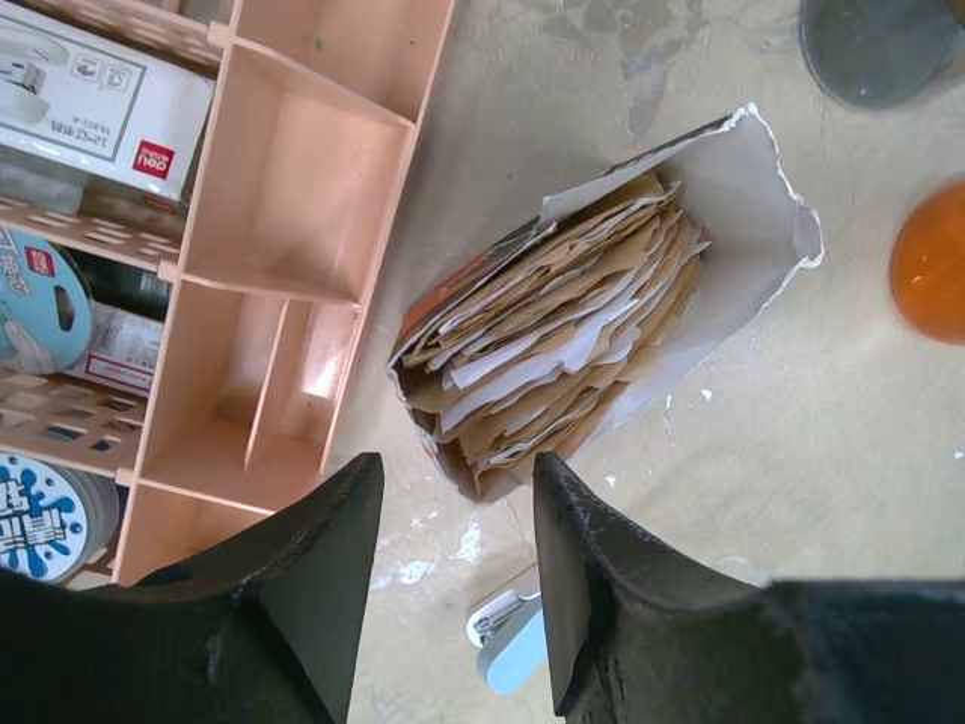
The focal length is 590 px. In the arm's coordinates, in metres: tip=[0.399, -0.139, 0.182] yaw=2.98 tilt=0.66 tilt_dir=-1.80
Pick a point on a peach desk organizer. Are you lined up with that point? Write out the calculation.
Peach desk organizer: at (323, 79)
Where the gripper would land, going straight down: (456, 437)
Offset right in the picture ~ -0.047 m
Offset up in the picture ~ 0.116 m
Picture right, in the arm's axes = (cos(yaw), sin(yaw)) = (cos(2.98), sin(2.98)) = (-0.987, 0.161)
Picture up, in the arm's axes = (-sin(yaw), cos(yaw)) = (-0.161, -0.987)
Move = offset right * picture right + offset up * picture up = -0.047 * (-0.987, 0.161) + 0.116 * (-0.161, -0.987) = (0.028, -0.122) m
New position = tip + move = (0.399, -0.139) + (0.028, -0.122) = (0.427, -0.261) m
Distance to move = sqrt(0.028**2 + (-0.122)**2) = 0.125 m
Lined up (within 0.02 m)? 0.125 >= 0.02, so no
